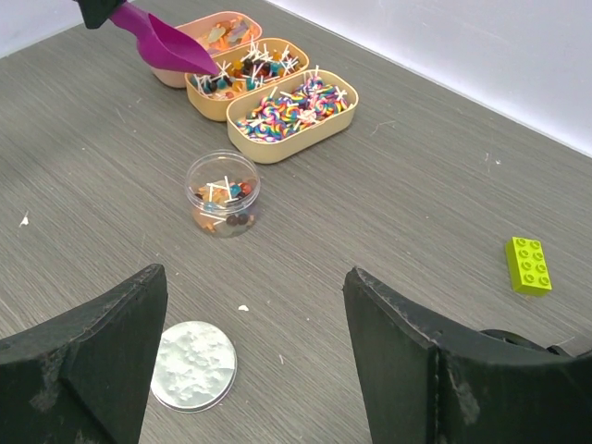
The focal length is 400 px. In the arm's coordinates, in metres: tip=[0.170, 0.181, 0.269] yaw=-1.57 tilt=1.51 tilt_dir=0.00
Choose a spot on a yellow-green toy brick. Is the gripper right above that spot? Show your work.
Yellow-green toy brick: pixel (527, 265)
Going straight down, the gripper lands at: (245, 418)
Offset right in the picture ≈ 0.311 m
Offset up in the picture ≈ 0.152 m
Picture right, in the arm's axes = (cos(yaw), sin(yaw)) = (cos(-1.57), sin(-1.57)) = (0.001, -1.000)
Picture up, in the arm's axes = (-sin(yaw), cos(yaw)) = (1.000, 0.001)
Move = offset right × picture right + offset up × picture up = 0.311 × (0.001, -1.000) + 0.152 × (1.000, 0.001) = (0.152, -0.311) m
Target = tip + move = (0.170, 0.181) + (0.152, -0.311) = (0.322, -0.130) m
Distance to move = √(0.152² + (-0.311)²) = 0.346 m
Lined up (within 0.02 m)? 0.346 ≥ 0.02, so no
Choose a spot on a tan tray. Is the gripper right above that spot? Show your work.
Tan tray: pixel (263, 152)
Going straight down, the gripper lands at: (245, 418)
Offset right in the picture ≈ 0.016 m
Offset up in the picture ≈ 0.307 m
Picture right, in the arm's axes = (cos(yaw), sin(yaw)) = (cos(-1.57), sin(-1.57)) = (0.001, -1.000)
Picture up, in the arm's axes = (-sin(yaw), cos(yaw)) = (1.000, 0.001)
Move = offset right × picture right + offset up × picture up = 0.016 × (0.001, -1.000) + 0.307 × (1.000, 0.001) = (0.307, -0.016) m
Target = tip + move = (0.170, 0.181) + (0.307, -0.016) = (0.477, 0.165) m
Distance to move = √(0.307² + (-0.016)²) = 0.307 m
Lined up (within 0.02 m)? 0.307 ≥ 0.02, so no
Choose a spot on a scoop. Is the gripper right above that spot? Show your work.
Scoop: pixel (170, 51)
Going straight down, the gripper lands at: (245, 418)
Offset right in the picture ≈ -0.096 m
Offset up in the picture ≈ 0.364 m
Picture right, in the arm's axes = (cos(yaw), sin(yaw)) = (cos(-1.57), sin(-1.57)) = (0.001, -1.000)
Picture up, in the arm's axes = (-sin(yaw), cos(yaw)) = (1.000, 0.001)
Move = offset right × picture right + offset up × picture up = -0.096 × (0.001, -1.000) + 0.364 × (1.000, 0.001) = (0.364, 0.096) m
Target = tip + move = (0.170, 0.181) + (0.364, 0.096) = (0.534, 0.277) m
Distance to move = √(0.364² + 0.096²) = 0.376 m
Lined up (within 0.02 m)? 0.376 ≥ 0.02, so no
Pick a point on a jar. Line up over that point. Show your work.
Jar: pixel (222, 178)
Going straight down, the gripper lands at: (245, 418)
Offset right in the picture ≈ -0.034 m
Offset up in the picture ≈ 0.263 m
Picture right, in the arm's axes = (cos(yaw), sin(yaw)) = (cos(-1.57), sin(-1.57)) = (0.001, -1.000)
Picture up, in the arm's axes = (-sin(yaw), cos(yaw)) = (1.000, 0.001)
Move = offset right × picture right + offset up × picture up = -0.034 × (0.001, -1.000) + 0.263 × (1.000, 0.001) = (0.263, 0.034) m
Target = tip + move = (0.170, 0.181) + (0.263, 0.034) = (0.433, 0.215) m
Distance to move = √(0.263² + 0.034²) = 0.265 m
Lined up to begin with (within 0.02 m)? 0.265 ≥ 0.02, so no
